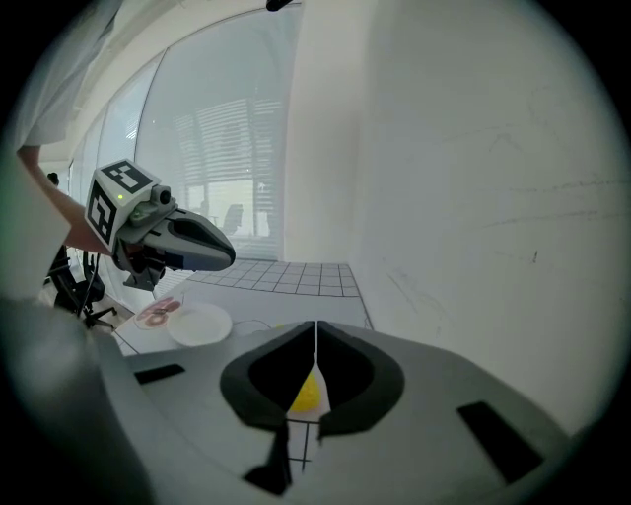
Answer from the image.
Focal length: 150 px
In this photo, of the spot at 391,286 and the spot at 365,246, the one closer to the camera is the spot at 391,286.
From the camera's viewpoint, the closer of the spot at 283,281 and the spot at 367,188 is the spot at 367,188.
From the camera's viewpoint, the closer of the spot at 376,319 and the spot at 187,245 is the spot at 187,245.
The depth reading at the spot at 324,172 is 20.3 in.
